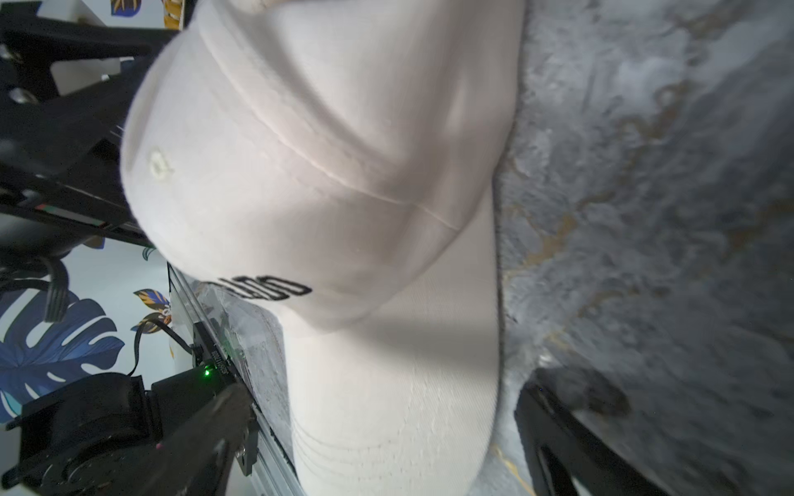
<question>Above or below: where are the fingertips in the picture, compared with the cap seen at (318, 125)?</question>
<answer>Below</answer>
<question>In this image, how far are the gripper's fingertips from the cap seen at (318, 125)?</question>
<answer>Approximately 8.4 cm</answer>
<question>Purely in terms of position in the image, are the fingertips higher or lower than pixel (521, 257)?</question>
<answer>Lower</answer>
